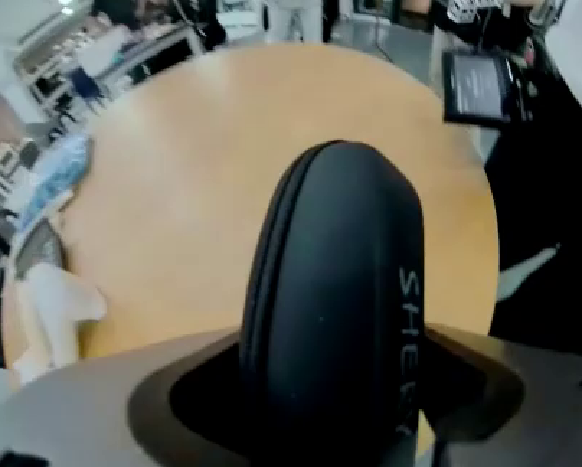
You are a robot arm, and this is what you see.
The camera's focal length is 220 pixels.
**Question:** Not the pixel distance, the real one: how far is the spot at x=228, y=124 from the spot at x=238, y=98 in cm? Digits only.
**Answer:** 8.5

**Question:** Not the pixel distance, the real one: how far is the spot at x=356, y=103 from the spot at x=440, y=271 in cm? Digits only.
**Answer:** 30.3

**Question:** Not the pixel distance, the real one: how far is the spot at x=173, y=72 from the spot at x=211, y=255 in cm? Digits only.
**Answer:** 68.1

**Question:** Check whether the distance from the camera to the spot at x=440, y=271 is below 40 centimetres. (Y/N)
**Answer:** Y

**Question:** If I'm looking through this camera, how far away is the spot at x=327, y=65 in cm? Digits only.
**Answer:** 40.0

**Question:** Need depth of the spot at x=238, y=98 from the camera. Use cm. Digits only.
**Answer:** 39.8

